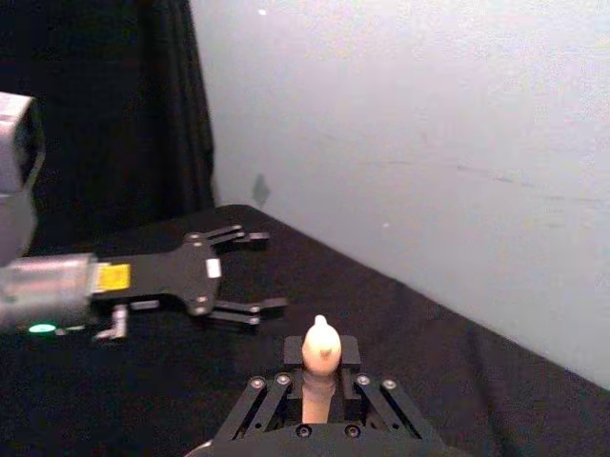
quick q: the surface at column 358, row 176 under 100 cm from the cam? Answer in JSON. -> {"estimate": true}
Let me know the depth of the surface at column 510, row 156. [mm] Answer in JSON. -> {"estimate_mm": 369}
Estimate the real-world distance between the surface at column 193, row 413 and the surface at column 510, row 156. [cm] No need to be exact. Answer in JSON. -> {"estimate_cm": 39}
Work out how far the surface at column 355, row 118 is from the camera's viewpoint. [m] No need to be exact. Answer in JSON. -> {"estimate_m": 0.52}
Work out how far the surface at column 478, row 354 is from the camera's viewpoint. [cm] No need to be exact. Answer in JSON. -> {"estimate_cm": 39}
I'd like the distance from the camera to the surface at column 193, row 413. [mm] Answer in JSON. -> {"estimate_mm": 342}
